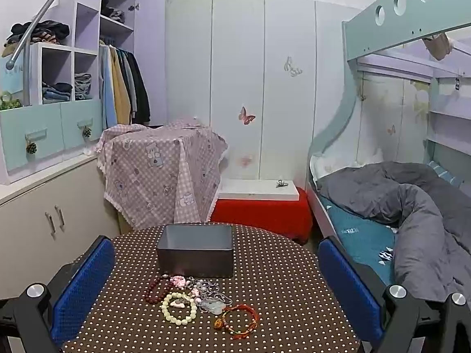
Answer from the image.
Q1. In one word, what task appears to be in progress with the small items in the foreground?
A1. Tidying

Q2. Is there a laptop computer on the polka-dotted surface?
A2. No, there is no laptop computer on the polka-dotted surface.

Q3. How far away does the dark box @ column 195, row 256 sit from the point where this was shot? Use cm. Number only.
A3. 44.3

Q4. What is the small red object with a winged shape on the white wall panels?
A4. It is a butterfly decoration.

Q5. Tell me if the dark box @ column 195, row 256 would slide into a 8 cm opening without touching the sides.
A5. no

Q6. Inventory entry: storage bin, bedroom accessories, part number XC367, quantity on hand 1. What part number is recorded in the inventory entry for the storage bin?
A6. The part number recorded for the storage bin is XC367.

